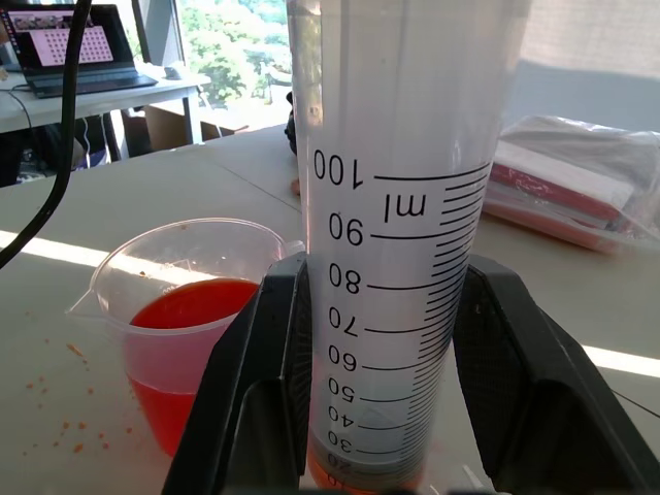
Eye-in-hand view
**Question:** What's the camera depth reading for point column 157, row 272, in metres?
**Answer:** I'd say 0.227 m.

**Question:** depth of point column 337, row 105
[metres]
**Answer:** That's 0.062 m.

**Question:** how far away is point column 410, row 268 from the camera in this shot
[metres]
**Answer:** Estimated at 0.070 m.

